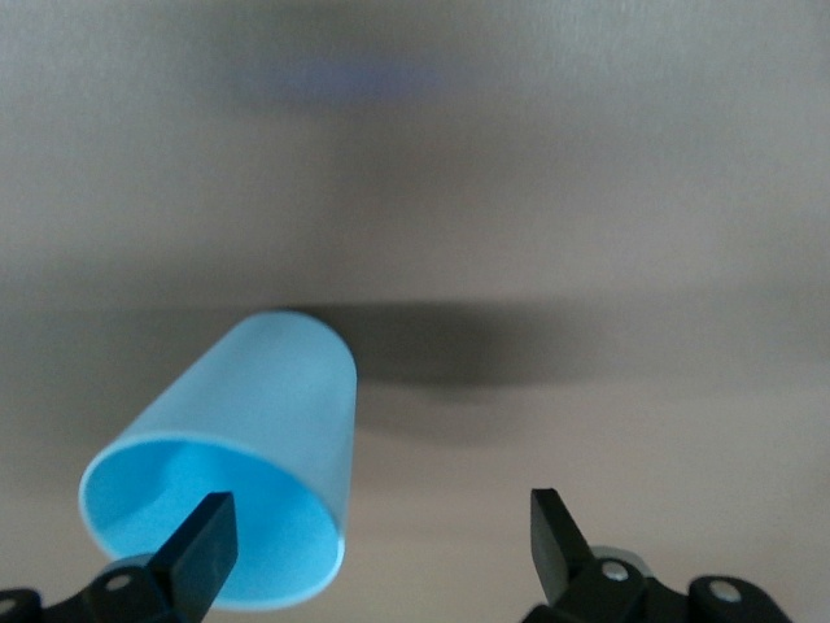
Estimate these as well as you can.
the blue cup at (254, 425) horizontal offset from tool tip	3.6 cm to the left
